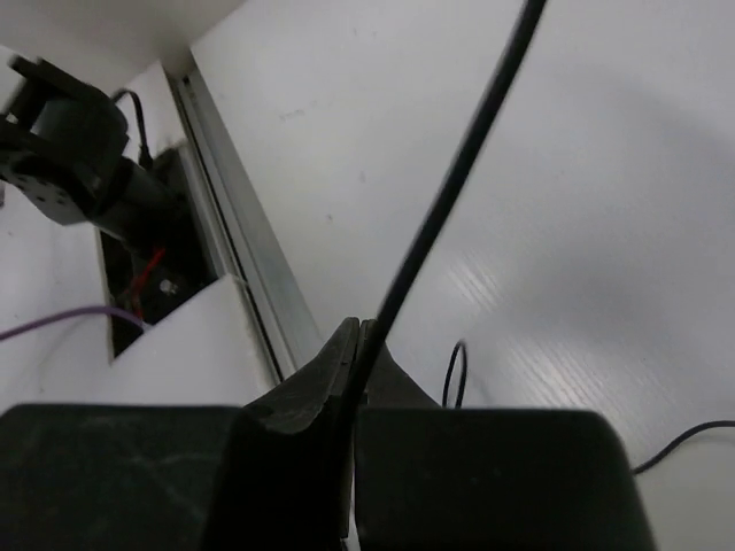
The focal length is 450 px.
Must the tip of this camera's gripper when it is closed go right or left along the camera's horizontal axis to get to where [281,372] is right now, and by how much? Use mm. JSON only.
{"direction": "left", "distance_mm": 57}

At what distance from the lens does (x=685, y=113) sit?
0.263 meters

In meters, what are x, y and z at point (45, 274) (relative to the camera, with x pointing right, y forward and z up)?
(-0.345, 0.463, -0.003)

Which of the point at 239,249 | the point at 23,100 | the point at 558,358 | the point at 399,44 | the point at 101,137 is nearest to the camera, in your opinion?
the point at 558,358

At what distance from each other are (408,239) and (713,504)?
20.4 cm

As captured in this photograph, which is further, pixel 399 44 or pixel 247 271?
pixel 399 44

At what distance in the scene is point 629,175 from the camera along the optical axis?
0.259 metres

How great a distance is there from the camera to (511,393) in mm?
232

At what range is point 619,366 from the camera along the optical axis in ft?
0.713

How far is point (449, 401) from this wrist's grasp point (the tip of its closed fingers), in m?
0.115

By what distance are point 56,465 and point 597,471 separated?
1.48 inches

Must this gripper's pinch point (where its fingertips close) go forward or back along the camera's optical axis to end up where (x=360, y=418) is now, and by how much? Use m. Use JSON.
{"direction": "back", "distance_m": 0.115}

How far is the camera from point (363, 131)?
14.54 inches

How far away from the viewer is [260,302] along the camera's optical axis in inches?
13.23

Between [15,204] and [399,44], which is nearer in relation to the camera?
[399,44]

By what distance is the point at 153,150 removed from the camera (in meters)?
0.479

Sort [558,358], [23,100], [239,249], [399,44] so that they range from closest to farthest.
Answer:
[558,358] → [23,100] → [239,249] → [399,44]

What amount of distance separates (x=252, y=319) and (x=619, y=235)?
24.2 centimetres

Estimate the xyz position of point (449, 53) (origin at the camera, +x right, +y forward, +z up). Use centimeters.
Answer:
(5.9, 36.9, 18.1)

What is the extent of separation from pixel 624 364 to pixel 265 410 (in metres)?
0.199

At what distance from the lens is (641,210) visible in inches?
9.73

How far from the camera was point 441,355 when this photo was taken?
25.7 cm

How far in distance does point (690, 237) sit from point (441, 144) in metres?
0.169

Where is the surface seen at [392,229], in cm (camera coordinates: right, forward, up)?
(1.0, 31.2, 3.0)

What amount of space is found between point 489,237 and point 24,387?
41.7cm

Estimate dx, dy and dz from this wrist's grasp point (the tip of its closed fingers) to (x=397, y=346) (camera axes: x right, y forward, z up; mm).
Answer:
(18, 121, -25)

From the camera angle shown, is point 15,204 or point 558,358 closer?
point 558,358
